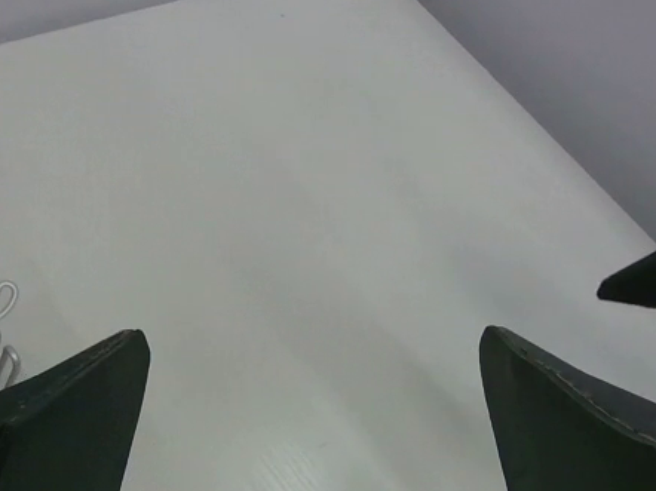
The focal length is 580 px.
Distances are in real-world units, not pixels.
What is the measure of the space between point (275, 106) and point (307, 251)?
178mm

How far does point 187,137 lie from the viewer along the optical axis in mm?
557

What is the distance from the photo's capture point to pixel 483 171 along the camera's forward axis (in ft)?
2.29

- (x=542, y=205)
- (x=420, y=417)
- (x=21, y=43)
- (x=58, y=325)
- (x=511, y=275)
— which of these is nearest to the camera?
(x=58, y=325)

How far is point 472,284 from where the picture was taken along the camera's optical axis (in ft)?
1.96

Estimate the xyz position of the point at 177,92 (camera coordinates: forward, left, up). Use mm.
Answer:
(581, 151, 153)

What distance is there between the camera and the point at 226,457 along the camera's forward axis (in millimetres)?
418

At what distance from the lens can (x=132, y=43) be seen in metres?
0.59

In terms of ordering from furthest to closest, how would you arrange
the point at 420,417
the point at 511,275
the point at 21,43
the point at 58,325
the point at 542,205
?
the point at 542,205, the point at 511,275, the point at 21,43, the point at 420,417, the point at 58,325

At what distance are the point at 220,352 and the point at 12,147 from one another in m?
0.25

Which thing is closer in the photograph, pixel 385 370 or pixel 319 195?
pixel 385 370

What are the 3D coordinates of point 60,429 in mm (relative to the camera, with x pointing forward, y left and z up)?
(98, 47, -32)

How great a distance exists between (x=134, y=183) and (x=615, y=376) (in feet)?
1.70

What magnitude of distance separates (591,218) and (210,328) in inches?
20.08

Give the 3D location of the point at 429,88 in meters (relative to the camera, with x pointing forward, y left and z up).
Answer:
(0.744, -0.128, 0.198)

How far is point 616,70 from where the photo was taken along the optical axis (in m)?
0.75

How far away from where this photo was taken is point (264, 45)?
0.67 meters

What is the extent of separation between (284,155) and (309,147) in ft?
0.11

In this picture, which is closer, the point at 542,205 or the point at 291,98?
the point at 291,98

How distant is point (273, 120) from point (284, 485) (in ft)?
1.19

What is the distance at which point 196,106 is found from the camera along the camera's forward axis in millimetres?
581

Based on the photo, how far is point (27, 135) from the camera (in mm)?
492
